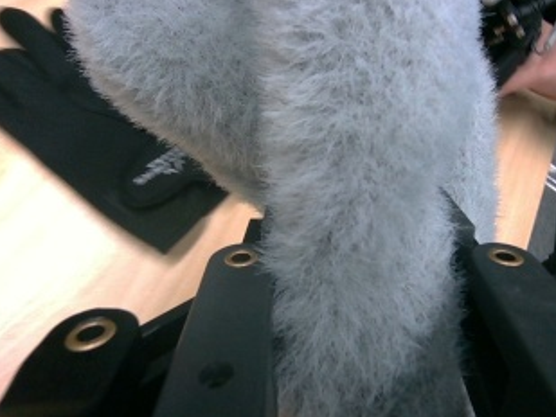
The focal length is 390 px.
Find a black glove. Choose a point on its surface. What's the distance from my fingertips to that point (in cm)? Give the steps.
Where the fingertips would meet: at (358, 212), depth ~ 11.2 cm
Black glove: at (134, 175), depth ~ 25.2 cm
Forward = object depth - fingertip depth = 25.2 - 11.2 = 14.0 cm
Right of the fingertips ~ -13.3 cm
Down from the fingertips ~ -2.1 cm
Straight-line distance = sqrt(forward**2 + right**2 + down**2) = sqrt(14.0**2 + (-13.3)**2 + (-2.1)**2) = 19.4 cm
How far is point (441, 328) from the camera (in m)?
0.075
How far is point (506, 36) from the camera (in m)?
0.315
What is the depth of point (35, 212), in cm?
24.5
